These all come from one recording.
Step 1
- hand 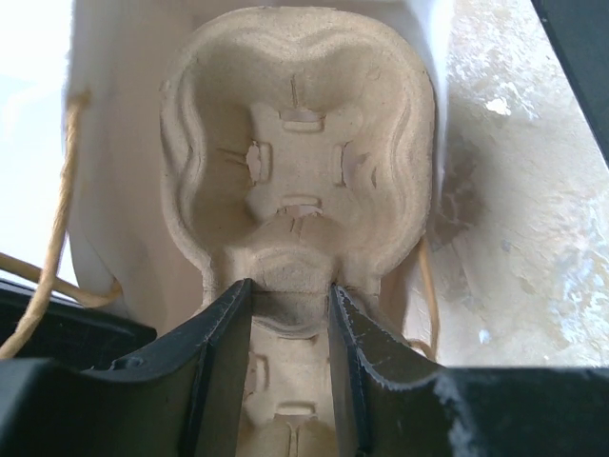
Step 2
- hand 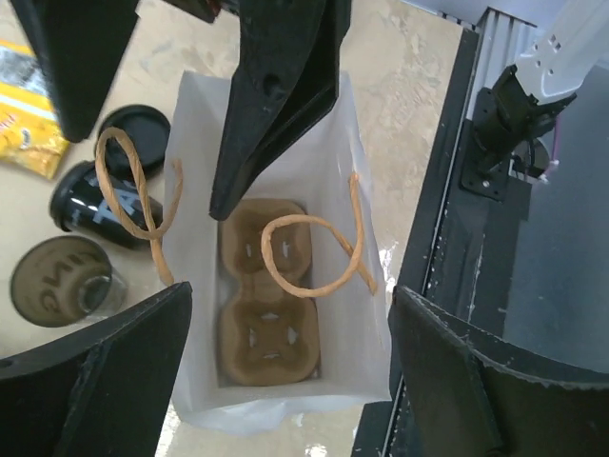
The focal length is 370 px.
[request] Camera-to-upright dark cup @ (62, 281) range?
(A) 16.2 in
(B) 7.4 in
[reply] A
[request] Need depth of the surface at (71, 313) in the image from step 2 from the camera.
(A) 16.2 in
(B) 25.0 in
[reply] A
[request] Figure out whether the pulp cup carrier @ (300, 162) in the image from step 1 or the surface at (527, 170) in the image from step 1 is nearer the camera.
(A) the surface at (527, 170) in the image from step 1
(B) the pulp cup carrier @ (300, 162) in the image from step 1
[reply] B
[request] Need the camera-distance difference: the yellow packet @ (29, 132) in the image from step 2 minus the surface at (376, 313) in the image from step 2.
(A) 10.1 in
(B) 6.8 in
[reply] A
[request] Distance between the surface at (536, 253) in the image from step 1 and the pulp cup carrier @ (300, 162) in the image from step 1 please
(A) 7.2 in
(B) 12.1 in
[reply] A
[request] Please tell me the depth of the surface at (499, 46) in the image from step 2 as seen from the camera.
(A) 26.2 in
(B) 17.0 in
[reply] A
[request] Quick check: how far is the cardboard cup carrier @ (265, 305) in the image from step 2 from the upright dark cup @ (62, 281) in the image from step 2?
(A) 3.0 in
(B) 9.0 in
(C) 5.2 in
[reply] B
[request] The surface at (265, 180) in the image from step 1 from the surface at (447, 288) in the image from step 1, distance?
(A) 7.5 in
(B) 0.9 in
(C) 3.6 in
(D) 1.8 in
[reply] A
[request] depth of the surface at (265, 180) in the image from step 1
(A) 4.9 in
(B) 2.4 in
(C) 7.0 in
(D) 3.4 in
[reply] C
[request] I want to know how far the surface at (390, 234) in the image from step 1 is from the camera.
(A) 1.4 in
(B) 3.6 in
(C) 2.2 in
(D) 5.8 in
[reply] D
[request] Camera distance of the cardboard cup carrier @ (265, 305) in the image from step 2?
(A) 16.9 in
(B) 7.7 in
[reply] A
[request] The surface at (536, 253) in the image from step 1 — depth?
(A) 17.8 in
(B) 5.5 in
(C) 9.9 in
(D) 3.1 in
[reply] C
